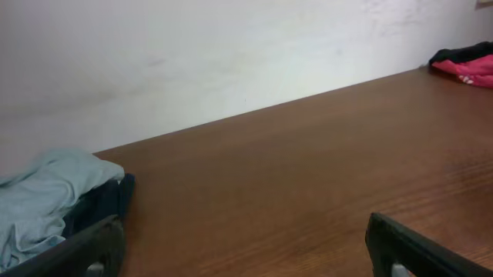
From the black garment @ 105,202, the jaws are off to the right as seen in the photo.
In the image, the sideways direction away from the pale grey-green garment @ 40,192 for the gripper is right.
